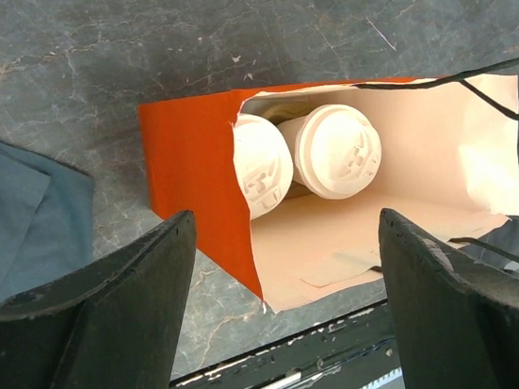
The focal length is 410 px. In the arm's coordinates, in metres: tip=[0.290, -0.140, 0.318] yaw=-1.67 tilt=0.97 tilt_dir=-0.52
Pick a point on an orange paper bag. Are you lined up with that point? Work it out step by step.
Orange paper bag: pixel (186, 154)
Spot straight below the gripper: (131, 177)
Error right in the picture ≈ 0.012 m
Error up in the picture ≈ 0.022 m
Picture right, in the arm's axes = (cos(yaw), sin(yaw)) = (cos(-1.67), sin(-1.67)) = (-0.099, -0.995)
Picture up, in the arm's axes = (-sin(yaw), cos(yaw)) = (0.995, -0.099)
Move = error right × picture right + error up × picture up = 0.012 × (-0.099, -0.995) + 0.022 × (0.995, -0.099) = (0.021, -0.014) m
Goal = tip + move = (0.290, -0.140) + (0.021, -0.014) = (0.311, -0.154) m
Distance to move = √(0.021² + (-0.014)²) = 0.025 m
Lined up (within 0.02 m)? 0.025 ≥ 0.02, so no
